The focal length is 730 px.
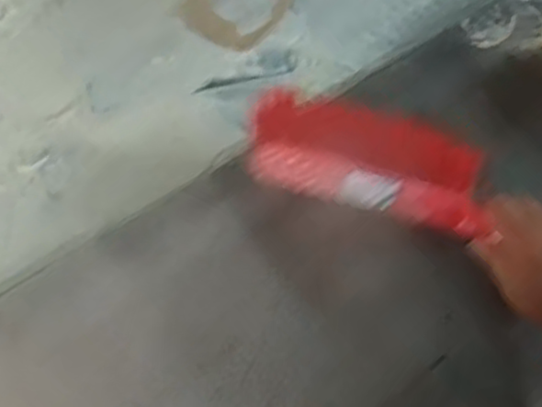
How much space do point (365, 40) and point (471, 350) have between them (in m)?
0.299

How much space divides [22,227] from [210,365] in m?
0.199

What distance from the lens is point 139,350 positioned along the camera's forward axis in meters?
0.570

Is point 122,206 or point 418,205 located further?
point 122,206

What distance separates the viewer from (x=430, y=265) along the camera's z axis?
0.571m

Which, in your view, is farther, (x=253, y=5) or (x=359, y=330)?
(x=253, y=5)

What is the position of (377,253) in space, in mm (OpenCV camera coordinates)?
(86, 40, 585)

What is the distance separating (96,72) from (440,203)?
33.1 cm

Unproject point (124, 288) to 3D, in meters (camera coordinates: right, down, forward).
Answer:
(-0.115, 0.068, 0.590)

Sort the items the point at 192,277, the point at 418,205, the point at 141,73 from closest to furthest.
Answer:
the point at 418,205, the point at 192,277, the point at 141,73

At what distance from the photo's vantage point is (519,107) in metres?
0.628

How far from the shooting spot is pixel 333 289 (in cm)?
58.8

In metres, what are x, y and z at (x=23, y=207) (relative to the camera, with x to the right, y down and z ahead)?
(-0.205, 0.004, 0.638)

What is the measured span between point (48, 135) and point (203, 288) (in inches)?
7.75

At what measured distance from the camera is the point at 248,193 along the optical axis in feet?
2.015

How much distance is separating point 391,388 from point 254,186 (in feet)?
0.654

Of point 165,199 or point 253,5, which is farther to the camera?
point 253,5

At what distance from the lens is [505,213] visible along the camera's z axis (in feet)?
1.688

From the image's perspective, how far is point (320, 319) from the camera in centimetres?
58.1

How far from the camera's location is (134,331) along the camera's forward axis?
575 millimetres

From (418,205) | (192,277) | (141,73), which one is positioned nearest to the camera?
(418,205)

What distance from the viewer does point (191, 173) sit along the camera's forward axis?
631mm

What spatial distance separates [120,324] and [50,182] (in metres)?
0.147
